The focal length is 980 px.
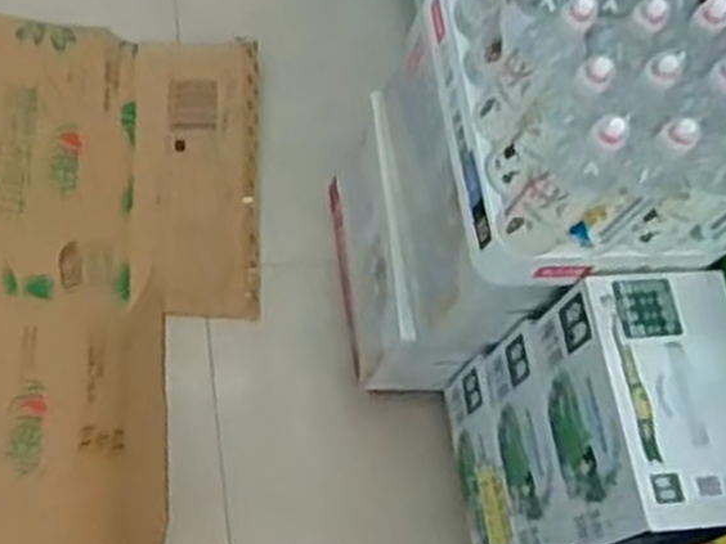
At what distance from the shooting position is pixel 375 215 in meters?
1.415

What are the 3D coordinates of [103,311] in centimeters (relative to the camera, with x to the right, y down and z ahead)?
(-40.1, 6.0, 147.3)

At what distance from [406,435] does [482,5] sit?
2.193ft

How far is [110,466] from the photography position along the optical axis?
1.355m

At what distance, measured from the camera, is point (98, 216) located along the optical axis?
5.075 ft

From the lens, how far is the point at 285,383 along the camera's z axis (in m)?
1.554

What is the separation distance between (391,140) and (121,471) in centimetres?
59.8

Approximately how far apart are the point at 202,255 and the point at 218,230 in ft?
0.163

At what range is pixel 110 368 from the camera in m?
1.432

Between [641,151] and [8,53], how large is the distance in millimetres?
1062

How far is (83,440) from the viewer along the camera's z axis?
134.7cm

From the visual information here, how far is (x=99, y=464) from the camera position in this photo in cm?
134.6

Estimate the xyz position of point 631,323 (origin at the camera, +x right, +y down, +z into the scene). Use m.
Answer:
(0.274, 0.059, 1.106)

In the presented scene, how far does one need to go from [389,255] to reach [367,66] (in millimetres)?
681

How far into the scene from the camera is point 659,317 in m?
1.119

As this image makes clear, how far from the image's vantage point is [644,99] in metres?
0.990

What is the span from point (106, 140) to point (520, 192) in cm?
81.9

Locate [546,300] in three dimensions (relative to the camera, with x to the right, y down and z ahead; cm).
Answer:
(20.0, 3.6, 117.4)
